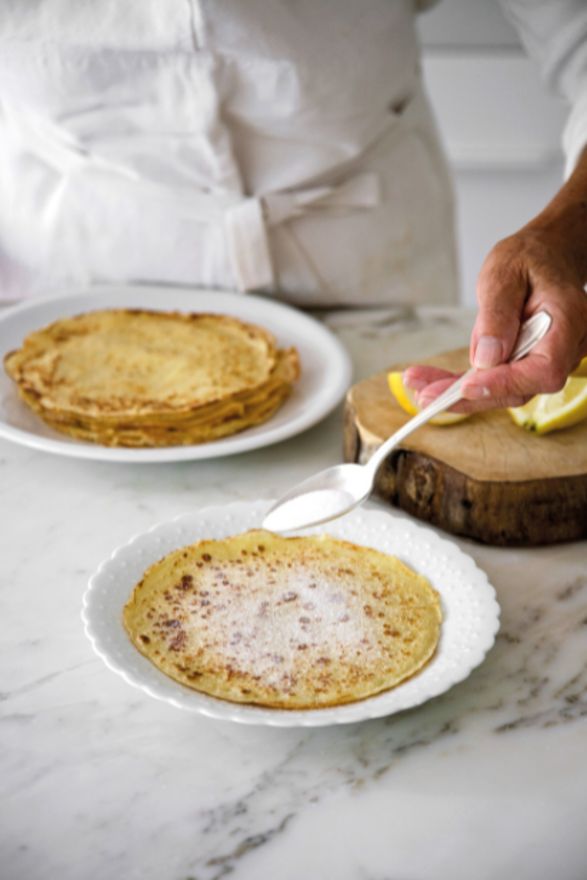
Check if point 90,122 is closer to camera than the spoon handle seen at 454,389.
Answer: nope
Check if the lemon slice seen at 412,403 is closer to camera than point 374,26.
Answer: yep
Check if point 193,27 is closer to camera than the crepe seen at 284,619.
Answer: nope
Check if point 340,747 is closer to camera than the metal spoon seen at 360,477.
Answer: yep
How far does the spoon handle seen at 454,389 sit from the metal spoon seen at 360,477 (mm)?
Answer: My estimate is 76 mm.
